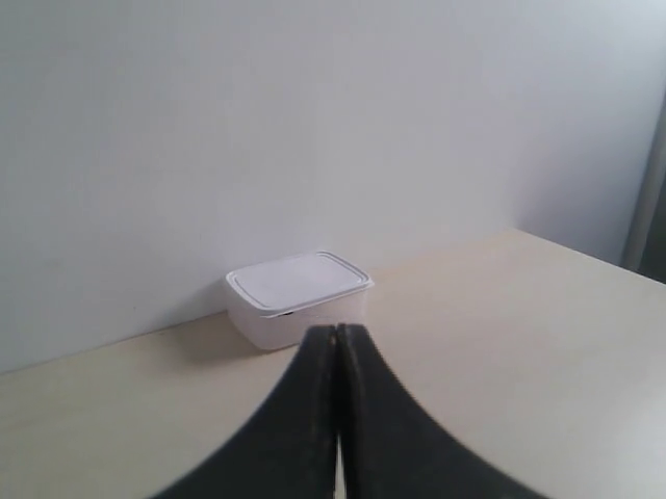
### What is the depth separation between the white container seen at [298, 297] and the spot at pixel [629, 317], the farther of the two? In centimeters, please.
10.4 cm

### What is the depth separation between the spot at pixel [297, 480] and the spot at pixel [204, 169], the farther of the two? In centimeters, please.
59.3 cm

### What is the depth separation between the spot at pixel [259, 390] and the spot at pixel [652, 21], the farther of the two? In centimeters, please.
50.8 cm

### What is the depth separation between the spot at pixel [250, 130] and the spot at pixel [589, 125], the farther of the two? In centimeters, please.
43.5 cm

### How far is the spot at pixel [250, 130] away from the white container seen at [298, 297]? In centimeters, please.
22.7 cm

